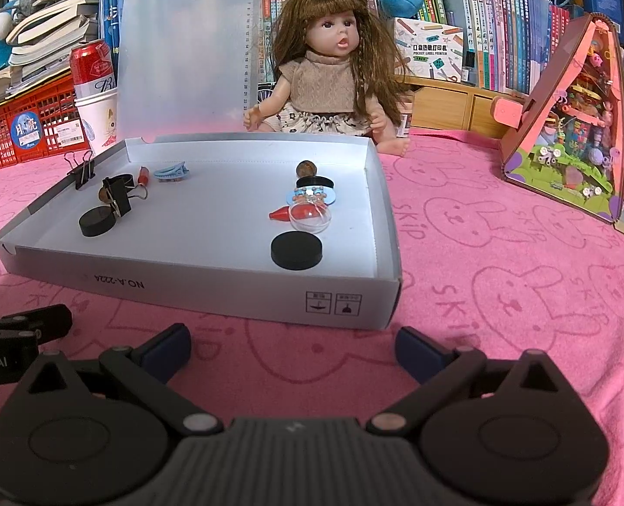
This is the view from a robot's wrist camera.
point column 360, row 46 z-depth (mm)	354
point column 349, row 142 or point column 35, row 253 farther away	point column 349, row 142
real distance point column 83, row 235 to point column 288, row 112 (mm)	307
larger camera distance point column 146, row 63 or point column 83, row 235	point column 146, row 63
